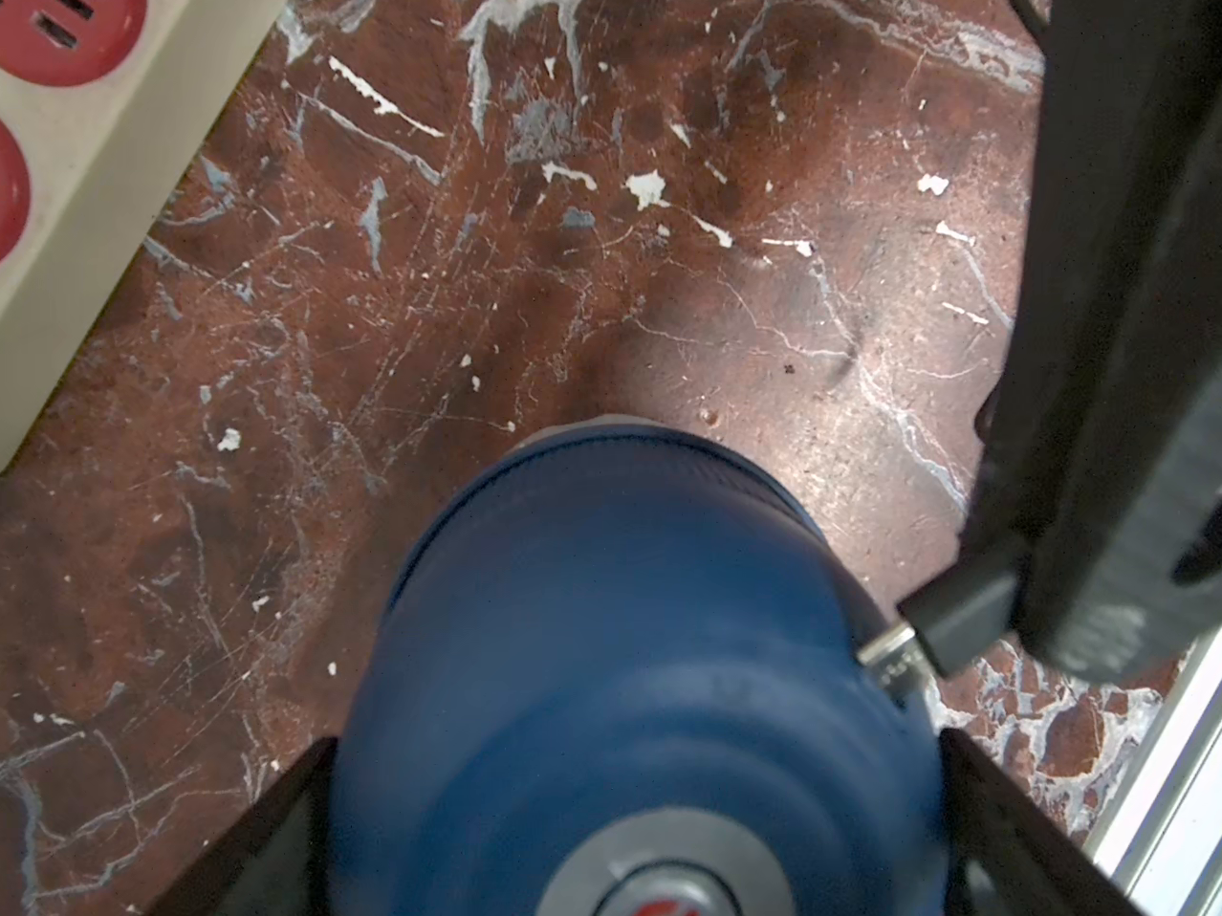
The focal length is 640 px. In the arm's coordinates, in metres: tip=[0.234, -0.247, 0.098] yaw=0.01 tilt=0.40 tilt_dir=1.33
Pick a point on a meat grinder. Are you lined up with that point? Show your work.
Meat grinder: pixel (611, 678)
Where the gripper would land: (629, 768)
Error right in the picture ≈ -0.004 m
Error up in the picture ≈ 0.024 m
Picture right, in the arm's axes = (cos(yaw), sin(yaw)) = (cos(0.01), sin(0.01)) = (1.000, 0.010)
Picture up, in the arm's axes = (-sin(yaw), cos(yaw)) = (-0.010, 1.000)
Move = error right · picture right + error up · picture up = -0.004 · (1.000, 0.010) + 0.024 · (-0.010, 1.000) = (-0.004, 0.024) m
Target = tip + move = (0.234, -0.247) + (-0.004, 0.024) = (0.230, -0.223) m
Distance to move = √((-0.004)² + 0.024²) = 0.024 m
Lined up (within 0.02 m)? 0.024 ≥ 0.02, so no
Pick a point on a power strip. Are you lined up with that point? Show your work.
Power strip: pixel (183, 61)
Where the gripper would land: (629, 768)
Error right in the picture ≈ -0.091 m
Error up in the picture ≈ 0.117 m
Picture right, in the arm's axes = (cos(yaw), sin(yaw)) = (cos(0.01), sin(0.01)) = (1.000, 0.010)
Picture up, in the arm's axes = (-sin(yaw), cos(yaw)) = (-0.010, 1.000)
Move = error right · picture right + error up · picture up = -0.091 · (1.000, 0.010) + 0.117 · (-0.010, 1.000) = (-0.092, 0.116) m
Target = tip + move = (0.234, -0.247) + (-0.092, 0.116) = (0.142, -0.131) m
Distance to move = √((-0.092)² + 0.116²) = 0.148 m
Lined up (within 0.02 m)? 0.148 ≥ 0.02, so no
